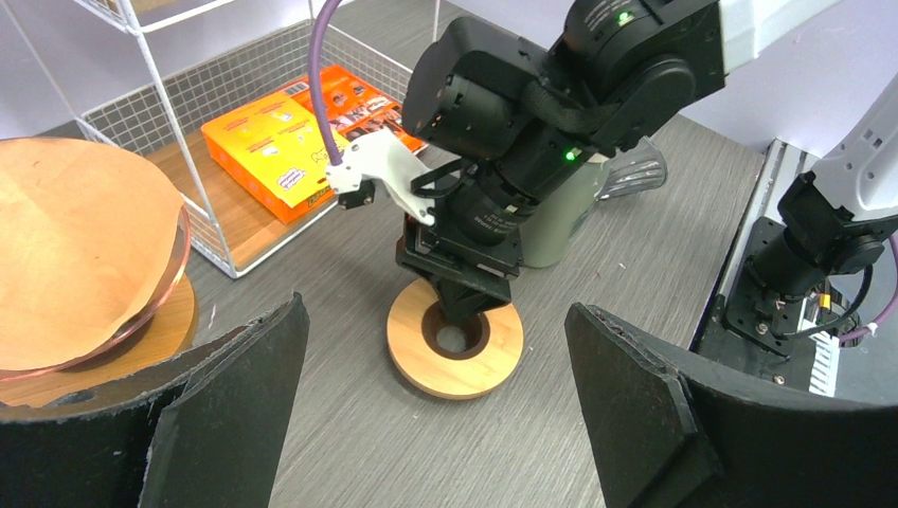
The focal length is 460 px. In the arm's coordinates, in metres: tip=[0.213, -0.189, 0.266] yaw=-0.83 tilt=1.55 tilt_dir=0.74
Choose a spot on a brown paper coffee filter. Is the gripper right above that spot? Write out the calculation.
Brown paper coffee filter: at (91, 203)
Spot straight below the gripper: (406, 487)
Gap right in the image: about -0.167 m
Gap up in the image: about 0.080 m
Image right, in the arm's axes = (cos(yaw), sin(yaw)) = (cos(-0.83), sin(-0.83)) = (0.675, -0.738)
Image up, in the arm's axes = (-sin(yaw), cos(yaw)) = (0.738, 0.675)
Move = gap right * image right + gap up * image up = -0.167 * (0.675, -0.738) + 0.080 * (0.738, 0.675) = (-0.054, 0.177) m
New position = tip + move = (0.213, -0.189) + (-0.054, 0.177) = (0.159, -0.012) m
Distance to move = sqrt((-0.054)^2 + 0.177^2) = 0.185 m
Lined up (within 0.02 m)? 0.185 >= 0.02, so no
